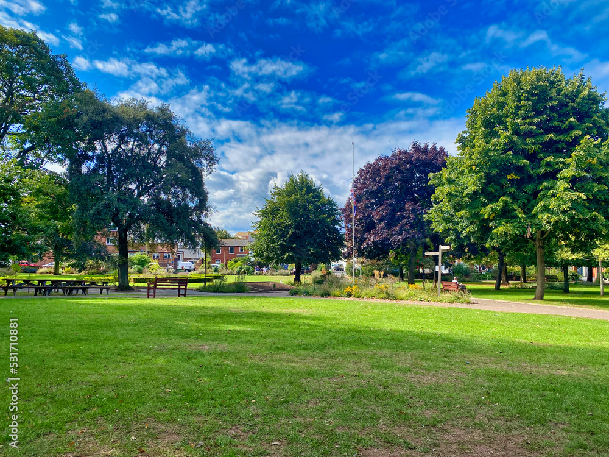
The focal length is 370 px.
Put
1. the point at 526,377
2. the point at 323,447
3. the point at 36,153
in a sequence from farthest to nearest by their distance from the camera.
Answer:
the point at 36,153, the point at 526,377, the point at 323,447

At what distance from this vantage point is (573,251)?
23.1 m

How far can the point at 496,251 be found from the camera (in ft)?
107

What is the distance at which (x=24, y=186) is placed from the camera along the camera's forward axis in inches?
792

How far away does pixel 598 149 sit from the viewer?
18.6 m

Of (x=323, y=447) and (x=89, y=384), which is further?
(x=89, y=384)

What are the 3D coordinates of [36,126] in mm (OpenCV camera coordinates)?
(-16905, -6443, 23281)

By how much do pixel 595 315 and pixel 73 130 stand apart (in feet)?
96.4

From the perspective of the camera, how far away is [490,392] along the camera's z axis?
5.03 metres

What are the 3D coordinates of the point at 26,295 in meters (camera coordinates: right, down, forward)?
(-14.66, 3.52, 19.44)

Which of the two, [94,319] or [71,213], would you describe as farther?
[71,213]

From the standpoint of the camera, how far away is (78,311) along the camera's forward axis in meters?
12.2

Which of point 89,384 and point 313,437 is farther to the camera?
point 89,384

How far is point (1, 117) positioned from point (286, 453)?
92.6 ft

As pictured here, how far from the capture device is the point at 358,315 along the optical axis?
12.7 metres

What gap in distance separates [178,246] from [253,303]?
15.0m

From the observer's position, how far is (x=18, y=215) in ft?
55.9

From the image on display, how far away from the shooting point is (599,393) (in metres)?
5.04

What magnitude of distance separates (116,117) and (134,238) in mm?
8673

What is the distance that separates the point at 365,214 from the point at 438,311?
1913cm

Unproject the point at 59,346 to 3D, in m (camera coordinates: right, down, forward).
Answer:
(-4.54, 2.19, 6.85)

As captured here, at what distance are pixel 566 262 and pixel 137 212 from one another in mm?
31059

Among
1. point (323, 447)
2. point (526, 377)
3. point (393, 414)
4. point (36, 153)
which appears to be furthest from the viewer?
point (36, 153)
